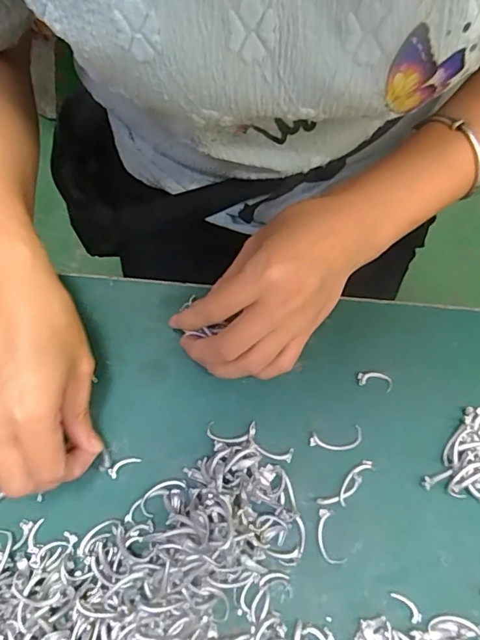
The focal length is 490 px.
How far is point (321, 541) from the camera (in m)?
0.287
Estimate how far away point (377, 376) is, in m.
0.304
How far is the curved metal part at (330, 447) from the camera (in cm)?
30.1
